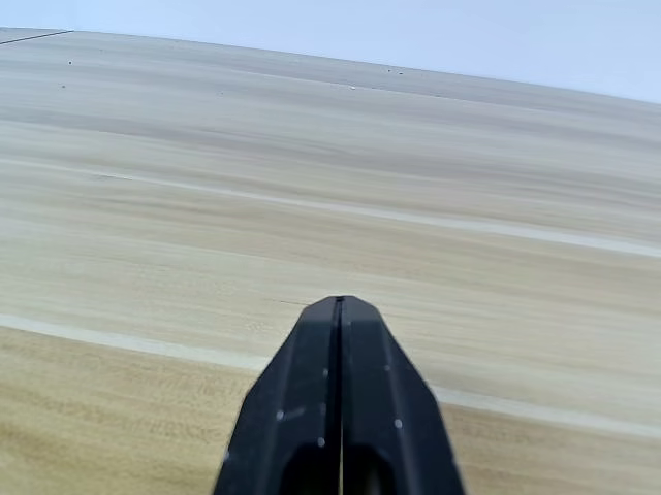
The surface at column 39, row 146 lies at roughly 9 in from the camera.
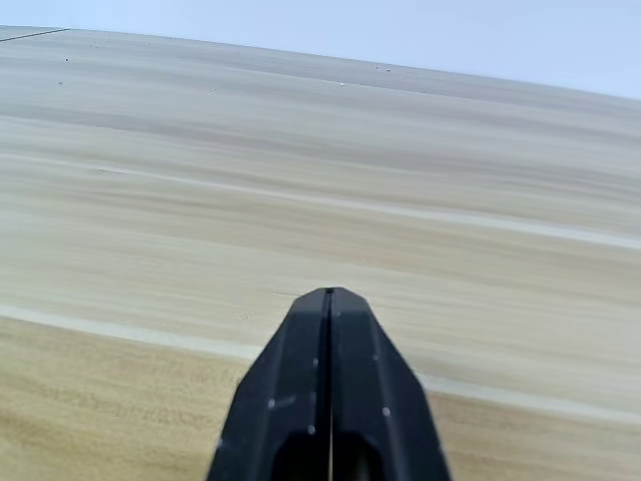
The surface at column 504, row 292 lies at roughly 6 in from the camera.
